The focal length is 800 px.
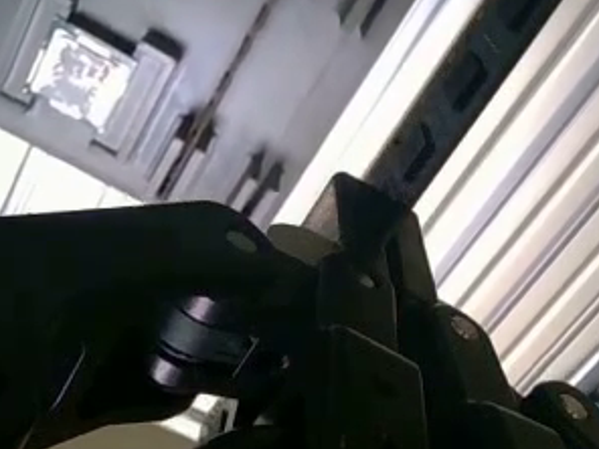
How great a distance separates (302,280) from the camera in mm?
115

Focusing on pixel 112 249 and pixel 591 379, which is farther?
pixel 591 379

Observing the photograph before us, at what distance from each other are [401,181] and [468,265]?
258mm

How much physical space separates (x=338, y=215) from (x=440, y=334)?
32 millimetres

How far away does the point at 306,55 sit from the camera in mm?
345

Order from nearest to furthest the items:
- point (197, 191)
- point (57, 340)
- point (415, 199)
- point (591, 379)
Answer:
point (57, 340) → point (415, 199) → point (197, 191) → point (591, 379)

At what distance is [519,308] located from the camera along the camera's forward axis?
406mm

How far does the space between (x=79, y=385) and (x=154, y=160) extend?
0.911ft

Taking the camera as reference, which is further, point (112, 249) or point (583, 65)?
point (583, 65)

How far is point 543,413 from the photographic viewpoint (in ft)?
0.361

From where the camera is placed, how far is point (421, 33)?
346mm

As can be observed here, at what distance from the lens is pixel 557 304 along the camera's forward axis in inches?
15.90

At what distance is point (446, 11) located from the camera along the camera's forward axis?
34.1cm

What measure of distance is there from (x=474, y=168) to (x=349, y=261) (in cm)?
26.4

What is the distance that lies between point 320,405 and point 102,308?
0.027 metres

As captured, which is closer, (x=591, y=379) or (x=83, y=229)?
(x=83, y=229)

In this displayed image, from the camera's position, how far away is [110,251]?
9.7 centimetres

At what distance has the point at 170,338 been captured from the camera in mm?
103

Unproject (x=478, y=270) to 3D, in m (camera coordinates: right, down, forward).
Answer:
(0.090, 0.023, 0.398)

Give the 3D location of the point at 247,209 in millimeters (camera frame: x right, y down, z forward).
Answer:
(-23, -6, 359)

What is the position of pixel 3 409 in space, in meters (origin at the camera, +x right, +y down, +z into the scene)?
(-0.026, 0.016, 0.071)

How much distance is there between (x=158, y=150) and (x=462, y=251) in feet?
0.505

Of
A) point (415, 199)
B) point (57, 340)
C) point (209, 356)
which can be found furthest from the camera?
point (415, 199)
